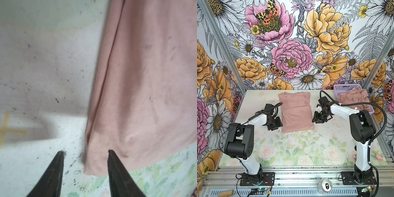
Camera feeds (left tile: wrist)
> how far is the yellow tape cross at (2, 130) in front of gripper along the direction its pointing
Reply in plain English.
The yellow tape cross at (2, 130) lies ahead of the gripper tips, along the gripper axis, by 0.6 cm.
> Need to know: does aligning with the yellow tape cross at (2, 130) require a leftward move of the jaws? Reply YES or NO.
YES
